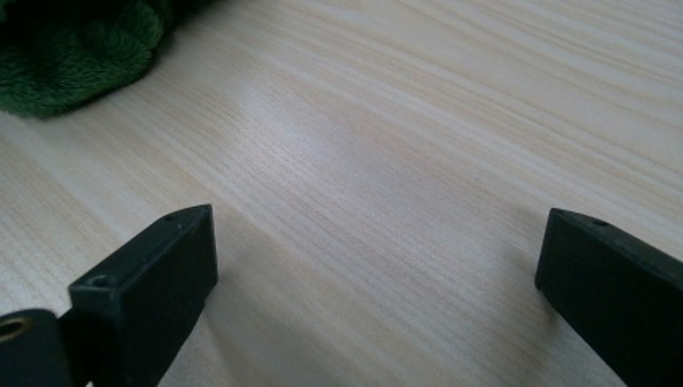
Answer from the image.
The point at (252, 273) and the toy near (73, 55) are 10.1 cm apart.
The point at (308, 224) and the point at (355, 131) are 3.9 cm apart.
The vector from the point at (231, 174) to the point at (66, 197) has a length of 5.2 cm.
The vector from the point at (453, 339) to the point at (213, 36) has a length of 14.4 cm.
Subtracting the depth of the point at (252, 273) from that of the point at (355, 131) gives 2.3 cm.
